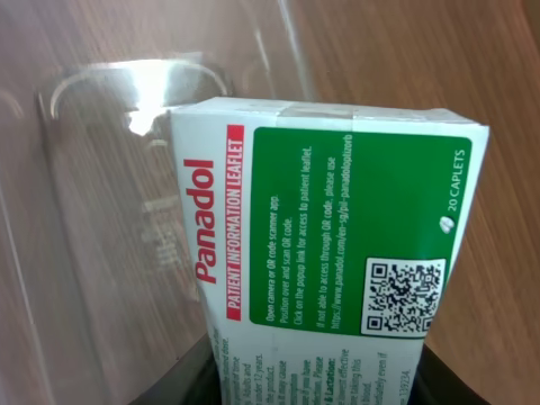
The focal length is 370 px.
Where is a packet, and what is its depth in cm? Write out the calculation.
Location: (326, 186)
Opposite edges: (190, 250), (457, 254)
Size in pixels = √((457 − 190)² + (254 − 250)²) = 267 px
True size ≈ 4.5 cm
Distance = focal length × true size ÷ size in pixels = 370 × 4.5 ÷ 267 = 6.2 cm
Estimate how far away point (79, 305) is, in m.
0.201
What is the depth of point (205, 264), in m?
0.064
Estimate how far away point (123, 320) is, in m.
0.208
